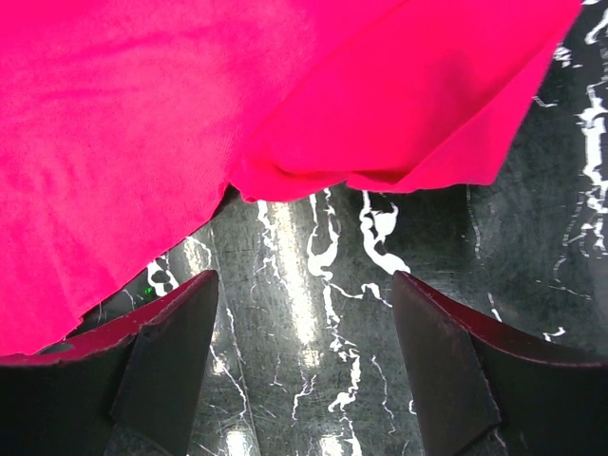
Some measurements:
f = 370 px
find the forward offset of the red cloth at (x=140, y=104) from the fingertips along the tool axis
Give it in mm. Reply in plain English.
Along where the gripper points, the separation between its tips and the red cloth at (x=140, y=104) is 144 mm.

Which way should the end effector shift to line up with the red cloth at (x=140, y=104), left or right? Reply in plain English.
To bring the tool in line with the red cloth at (x=140, y=104), nudge it left.

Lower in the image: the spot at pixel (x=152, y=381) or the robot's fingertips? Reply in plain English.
In the image, the spot at pixel (x=152, y=381) appears lower than the robot's fingertips.

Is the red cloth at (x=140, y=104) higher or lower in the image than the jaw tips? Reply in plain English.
In the image, the red cloth at (x=140, y=104) appears higher than the jaw tips.

